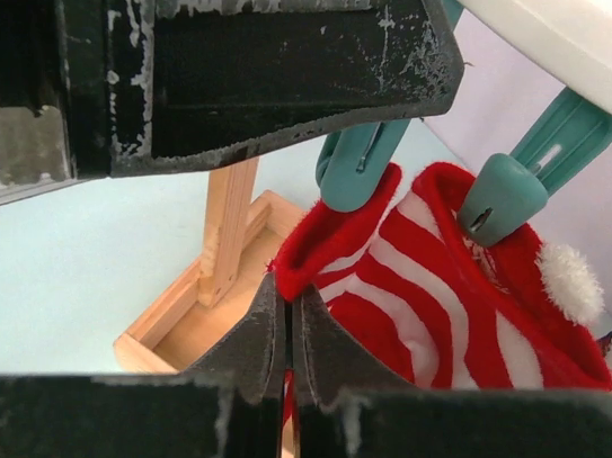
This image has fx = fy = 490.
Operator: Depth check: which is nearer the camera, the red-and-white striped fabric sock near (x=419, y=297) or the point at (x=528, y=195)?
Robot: the point at (x=528, y=195)
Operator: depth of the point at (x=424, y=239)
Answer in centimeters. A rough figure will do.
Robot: Looks like 14 cm.
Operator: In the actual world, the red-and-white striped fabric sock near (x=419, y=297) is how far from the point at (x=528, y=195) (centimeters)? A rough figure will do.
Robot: My estimate is 5 cm.
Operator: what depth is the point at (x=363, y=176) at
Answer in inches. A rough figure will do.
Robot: Roughly 5 in.
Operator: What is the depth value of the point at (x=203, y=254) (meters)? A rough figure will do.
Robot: I'd estimate 0.43 m.
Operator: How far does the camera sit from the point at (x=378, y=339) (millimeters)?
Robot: It's roughly 157 mm from the lens.
